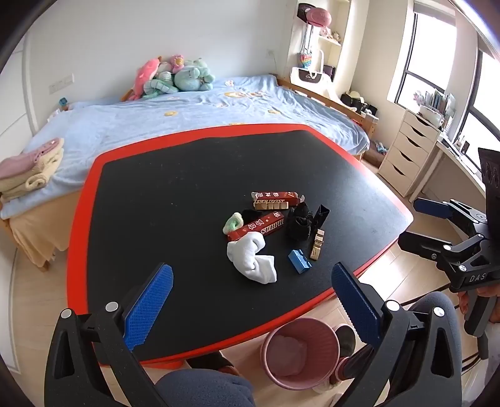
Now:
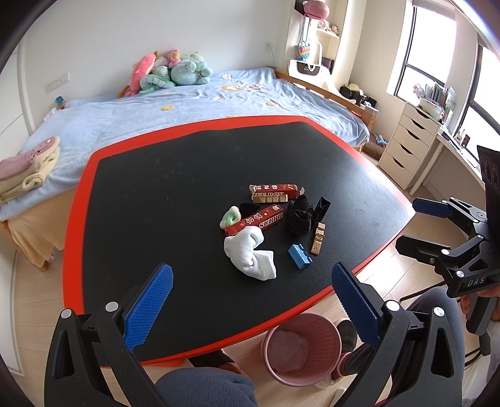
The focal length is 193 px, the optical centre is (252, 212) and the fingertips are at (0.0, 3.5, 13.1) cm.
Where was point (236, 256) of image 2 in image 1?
[238, 260]
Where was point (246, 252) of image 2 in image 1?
[248, 256]
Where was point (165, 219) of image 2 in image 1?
[168, 224]
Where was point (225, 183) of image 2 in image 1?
[228, 190]
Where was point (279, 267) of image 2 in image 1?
[280, 272]
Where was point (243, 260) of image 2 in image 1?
[245, 264]
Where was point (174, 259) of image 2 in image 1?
[177, 262]
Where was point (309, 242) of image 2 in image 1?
[308, 248]
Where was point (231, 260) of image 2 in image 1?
[233, 263]
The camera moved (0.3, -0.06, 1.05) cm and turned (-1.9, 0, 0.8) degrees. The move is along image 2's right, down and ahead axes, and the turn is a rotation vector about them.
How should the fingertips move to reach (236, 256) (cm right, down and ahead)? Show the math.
In image 1: (238, 260)
Lens distortion: small
With the camera's turn undone = (238, 260) rotated by (1.9, 0, -0.8) degrees = (239, 253)
Parallax in x = 239 - 236 = 3 px, too small to triangulate
Depth by eye ≈ 21.2 cm
Right of the camera = (x - centre x) · depth / focal length = (236 - 252) · 21.2 / 193 = -1.8 cm
Down from the camera = (y - centre y) · depth / focal length = (256 - 212) · 21.2 / 193 = 4.8 cm
From the fingertips = (right, down, depth) - fingertips = (-1.8, 4.8, 21.2) - (0.0, 3.5, 13.1) = (-1.8, 1.3, 8.1) cm
Would the fingertips close on that exact spot? no
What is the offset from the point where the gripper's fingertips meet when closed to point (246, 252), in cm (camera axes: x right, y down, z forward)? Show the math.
In image 1: (248, 256)
Lens distortion: small
With the camera's turn undone = (248, 256) rotated by (1.9, 0, -0.8) degrees = (249, 249)
Parallax in x = 249 - 246 = 3 px, too small to triangulate
Depth by eye ≈ 21.2 cm
Right of the camera = (x - centre x) · depth / focal length = (246 - 252) · 21.2 / 193 = -0.7 cm
Down from the camera = (y - centre y) · depth / focal length = (252 - 212) · 21.2 / 193 = 4.4 cm
From the fingertips = (right, down, depth) - fingertips = (-0.7, 4.4, 21.2) - (0.0, 3.5, 13.1) = (-0.7, 0.9, 8.1) cm
Would the fingertips close on that exact spot? no
